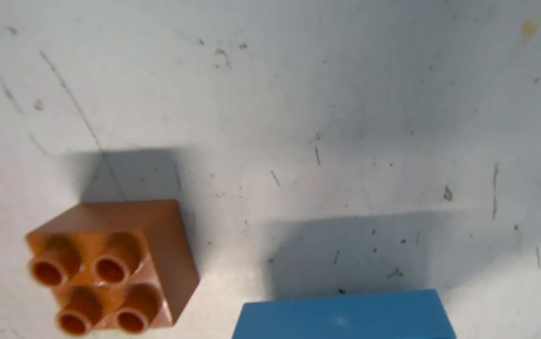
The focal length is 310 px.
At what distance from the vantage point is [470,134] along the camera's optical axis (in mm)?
81

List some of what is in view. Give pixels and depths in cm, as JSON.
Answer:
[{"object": "brown brick", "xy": [109, 267], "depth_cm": 9.2}]

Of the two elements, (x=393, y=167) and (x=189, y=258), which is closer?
(x=393, y=167)

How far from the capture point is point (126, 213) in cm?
10.1

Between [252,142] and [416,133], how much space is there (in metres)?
0.05

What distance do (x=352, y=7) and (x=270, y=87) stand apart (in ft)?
0.10

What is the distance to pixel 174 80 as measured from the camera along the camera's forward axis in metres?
0.09

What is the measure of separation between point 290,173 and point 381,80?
3.7cm

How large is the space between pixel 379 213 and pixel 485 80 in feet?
0.15

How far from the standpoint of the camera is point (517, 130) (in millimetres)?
78

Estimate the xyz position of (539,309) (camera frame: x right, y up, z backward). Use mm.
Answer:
(101, -49, -93)

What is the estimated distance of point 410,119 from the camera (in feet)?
0.27

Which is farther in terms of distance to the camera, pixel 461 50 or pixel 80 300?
pixel 80 300

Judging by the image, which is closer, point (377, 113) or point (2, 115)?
point (377, 113)

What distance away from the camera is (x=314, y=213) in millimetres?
98

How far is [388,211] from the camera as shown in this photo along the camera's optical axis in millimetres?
93

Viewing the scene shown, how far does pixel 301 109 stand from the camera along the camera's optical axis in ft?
0.29

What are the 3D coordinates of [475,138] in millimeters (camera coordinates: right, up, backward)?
(60, 9, -81)
